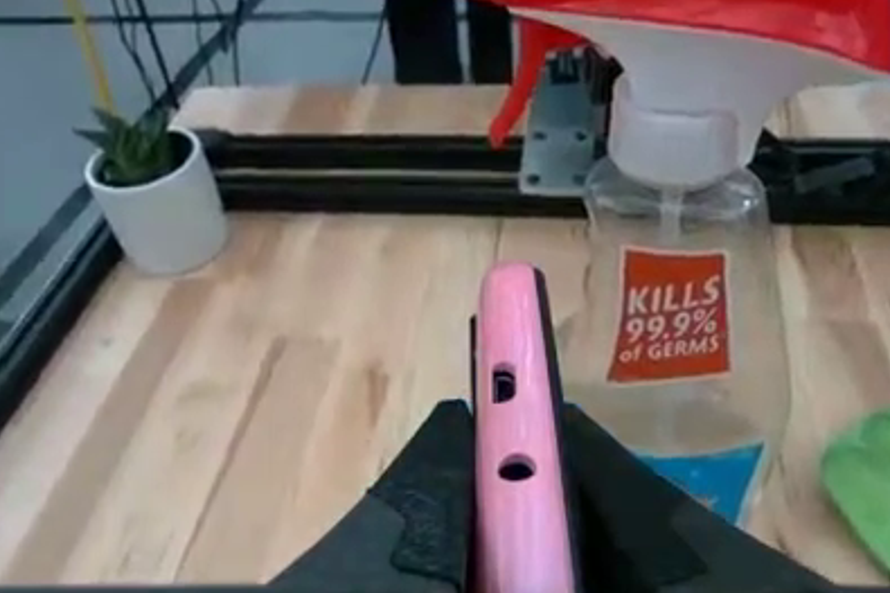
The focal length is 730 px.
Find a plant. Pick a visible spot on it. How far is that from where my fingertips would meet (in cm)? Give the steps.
Where the fingertips would meet: pixel (511, 438), depth ≈ 11.0 cm
Plant: pixel (134, 145), depth ≈ 47.1 cm
Ahead = object depth - fingertip depth = 47.1 - 11.0 = 36.1 cm
Right of the fingertips ≈ -21.1 cm
Down from the fingertips ≈ -12.6 cm
Total distance = sqrt(ahead^2 + right^2 + down^2) = sqrt(36.1^2 + (-21.1)^2 + (-12.6)^2) = 43.7 cm
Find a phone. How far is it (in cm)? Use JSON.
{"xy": [523, 564], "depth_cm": 7.0}
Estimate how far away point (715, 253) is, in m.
0.18
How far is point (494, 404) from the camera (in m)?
0.09
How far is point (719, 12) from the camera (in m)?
0.14
